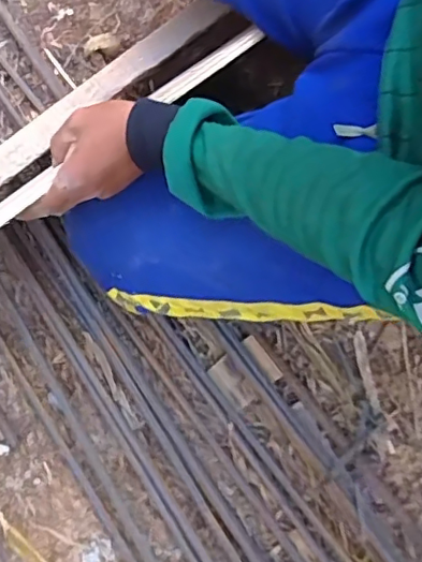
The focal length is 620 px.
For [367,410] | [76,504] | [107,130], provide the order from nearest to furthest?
[107,130] < [76,504] < [367,410]

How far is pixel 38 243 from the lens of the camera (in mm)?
713

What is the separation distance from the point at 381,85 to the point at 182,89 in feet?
0.569

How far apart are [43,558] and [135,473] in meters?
0.120

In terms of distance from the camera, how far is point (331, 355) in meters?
0.768

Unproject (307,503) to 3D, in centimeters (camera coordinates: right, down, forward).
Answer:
(9.6, 22.5, 72.4)

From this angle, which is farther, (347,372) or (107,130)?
(347,372)

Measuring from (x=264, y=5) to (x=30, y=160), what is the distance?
291 mm

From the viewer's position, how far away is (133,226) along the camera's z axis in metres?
0.552

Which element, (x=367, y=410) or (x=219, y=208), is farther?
(x=367, y=410)

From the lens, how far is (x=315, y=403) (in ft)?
2.440

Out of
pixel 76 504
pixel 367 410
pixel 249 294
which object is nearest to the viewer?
pixel 249 294

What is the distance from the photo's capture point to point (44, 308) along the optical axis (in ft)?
2.337

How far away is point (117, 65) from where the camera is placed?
2.206ft

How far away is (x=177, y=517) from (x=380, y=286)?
43.7 centimetres

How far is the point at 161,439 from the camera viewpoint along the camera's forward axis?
701mm

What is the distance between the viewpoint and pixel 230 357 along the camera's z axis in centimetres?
73.0

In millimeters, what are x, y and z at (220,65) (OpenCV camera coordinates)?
(10, -205, 568)

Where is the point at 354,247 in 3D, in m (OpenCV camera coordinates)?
(0.081, -0.022, 0.373)

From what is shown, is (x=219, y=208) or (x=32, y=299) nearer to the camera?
(x=219, y=208)

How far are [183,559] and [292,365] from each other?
231 mm

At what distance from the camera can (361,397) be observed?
761 mm

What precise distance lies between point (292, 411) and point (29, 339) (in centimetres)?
30.2
